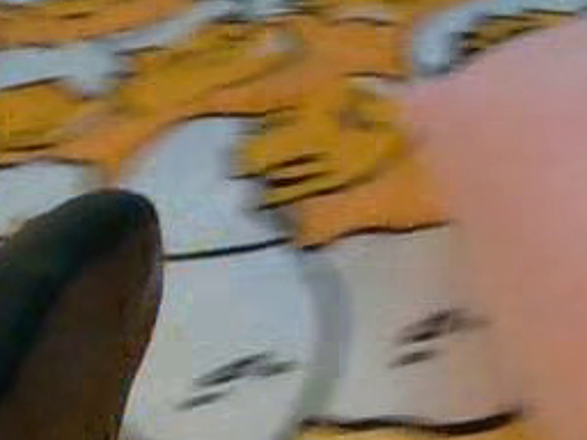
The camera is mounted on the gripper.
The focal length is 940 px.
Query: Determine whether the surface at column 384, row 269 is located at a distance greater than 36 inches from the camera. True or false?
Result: false
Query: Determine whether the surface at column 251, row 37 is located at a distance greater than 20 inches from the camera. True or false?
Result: true
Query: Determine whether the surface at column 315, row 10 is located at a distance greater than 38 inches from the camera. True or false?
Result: false
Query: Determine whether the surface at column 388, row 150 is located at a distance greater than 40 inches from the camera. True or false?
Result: false
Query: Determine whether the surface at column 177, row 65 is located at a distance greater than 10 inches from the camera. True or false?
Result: true
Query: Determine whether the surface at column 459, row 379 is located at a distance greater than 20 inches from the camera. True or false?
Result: false
